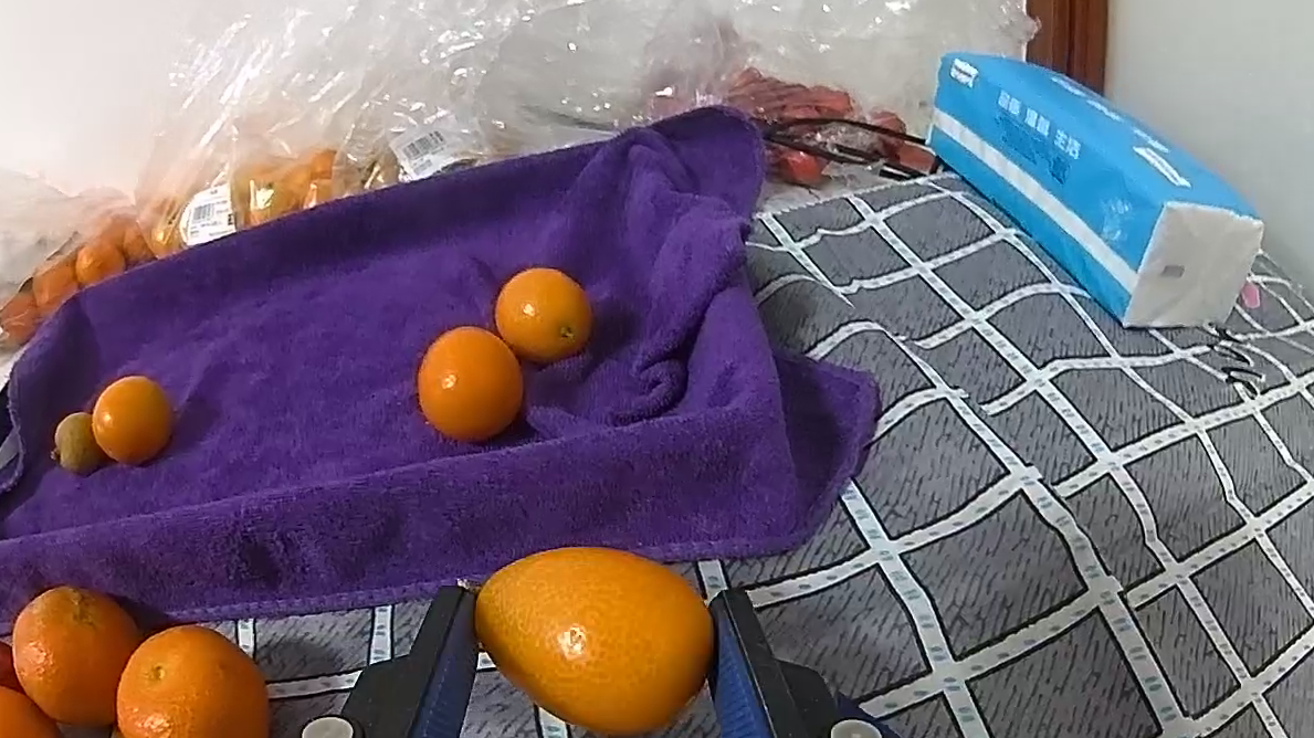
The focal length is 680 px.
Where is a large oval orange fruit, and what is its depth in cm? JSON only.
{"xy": [600, 636], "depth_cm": 10.0}
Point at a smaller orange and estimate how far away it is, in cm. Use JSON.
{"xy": [471, 382], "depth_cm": 19.0}
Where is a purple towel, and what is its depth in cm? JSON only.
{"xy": [232, 323], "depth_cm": 29.9}
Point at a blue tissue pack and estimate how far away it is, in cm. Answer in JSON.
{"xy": [1116, 202], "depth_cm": 17.8}
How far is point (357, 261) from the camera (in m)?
0.31
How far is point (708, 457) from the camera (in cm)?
14.9
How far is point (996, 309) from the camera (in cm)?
20.5
